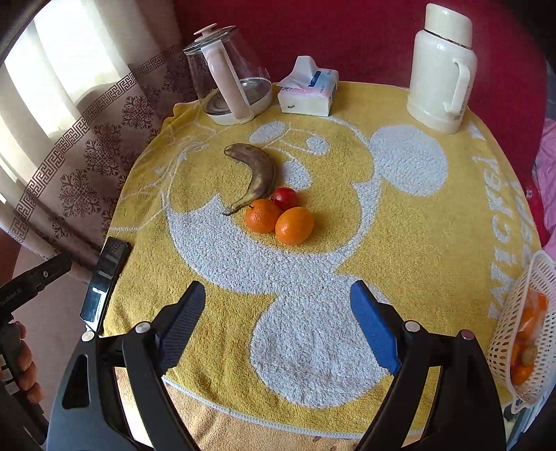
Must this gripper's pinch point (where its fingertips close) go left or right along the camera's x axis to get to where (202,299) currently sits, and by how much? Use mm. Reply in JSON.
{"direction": "left", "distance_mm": 43}

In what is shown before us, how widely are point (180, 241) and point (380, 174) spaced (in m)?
0.292

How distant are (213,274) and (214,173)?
16.0 cm

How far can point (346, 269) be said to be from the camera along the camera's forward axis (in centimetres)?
21.7

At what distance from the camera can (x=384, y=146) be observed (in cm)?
28.1

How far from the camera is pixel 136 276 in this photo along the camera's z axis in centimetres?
26.4

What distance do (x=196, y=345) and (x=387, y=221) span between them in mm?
264

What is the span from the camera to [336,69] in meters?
0.617

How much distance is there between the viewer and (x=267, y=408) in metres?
0.158

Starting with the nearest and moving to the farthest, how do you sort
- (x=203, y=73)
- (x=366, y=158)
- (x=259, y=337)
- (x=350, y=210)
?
(x=259, y=337)
(x=350, y=210)
(x=366, y=158)
(x=203, y=73)

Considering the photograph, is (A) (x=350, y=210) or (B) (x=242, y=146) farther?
(B) (x=242, y=146)

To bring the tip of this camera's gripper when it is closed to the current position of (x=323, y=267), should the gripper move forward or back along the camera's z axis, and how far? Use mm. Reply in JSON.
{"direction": "forward", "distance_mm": 95}

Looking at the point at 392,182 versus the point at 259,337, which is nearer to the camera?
the point at 259,337

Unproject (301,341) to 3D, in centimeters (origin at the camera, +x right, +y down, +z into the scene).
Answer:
(2.6, 11.4, 19.1)

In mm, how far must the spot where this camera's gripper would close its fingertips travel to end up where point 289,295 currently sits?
96

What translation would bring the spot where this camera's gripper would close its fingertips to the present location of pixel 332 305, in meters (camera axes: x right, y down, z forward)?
(0.057, 0.042, 0.073)

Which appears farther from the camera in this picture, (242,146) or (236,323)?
(242,146)

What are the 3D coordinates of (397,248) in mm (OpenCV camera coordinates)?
(138, 23, 213)

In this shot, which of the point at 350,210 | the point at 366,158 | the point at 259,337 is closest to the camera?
the point at 259,337

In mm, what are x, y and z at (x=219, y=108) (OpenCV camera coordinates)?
(-113, -243, 374)

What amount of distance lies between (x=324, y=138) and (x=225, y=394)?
36.6 centimetres

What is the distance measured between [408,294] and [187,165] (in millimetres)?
379

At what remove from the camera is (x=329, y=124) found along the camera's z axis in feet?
1.070

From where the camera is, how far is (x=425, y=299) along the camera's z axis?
0.178 m

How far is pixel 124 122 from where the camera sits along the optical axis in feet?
1.742

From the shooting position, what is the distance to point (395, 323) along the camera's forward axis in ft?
0.242

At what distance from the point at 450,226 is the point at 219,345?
12.29 inches
